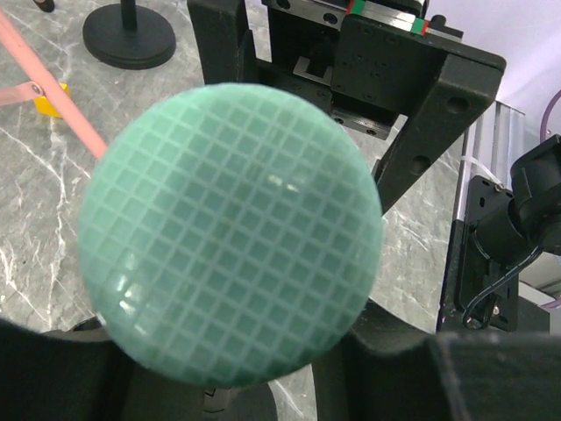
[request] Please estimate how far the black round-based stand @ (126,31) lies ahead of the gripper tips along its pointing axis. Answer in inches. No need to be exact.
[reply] 15 inches.
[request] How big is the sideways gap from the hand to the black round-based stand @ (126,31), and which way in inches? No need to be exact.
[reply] 7 inches to the left or so.
